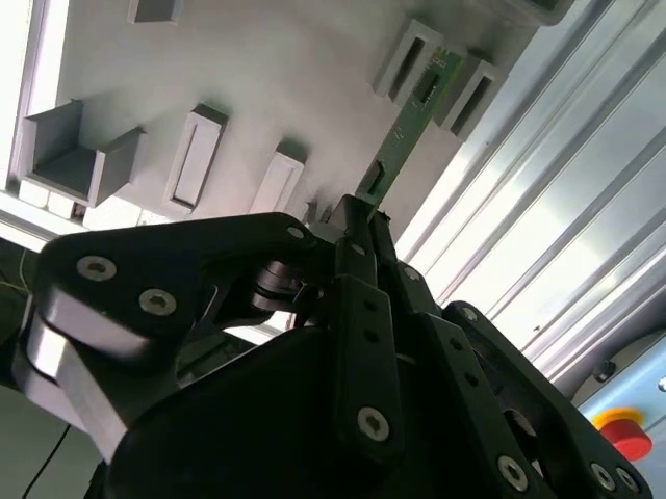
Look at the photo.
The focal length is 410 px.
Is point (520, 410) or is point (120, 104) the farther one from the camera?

point (120, 104)

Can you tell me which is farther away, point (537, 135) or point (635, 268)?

point (635, 268)

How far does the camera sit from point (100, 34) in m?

0.199

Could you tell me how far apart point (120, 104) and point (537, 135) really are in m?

0.227

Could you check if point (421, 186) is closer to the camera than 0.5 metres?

yes

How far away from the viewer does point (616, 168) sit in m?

0.235

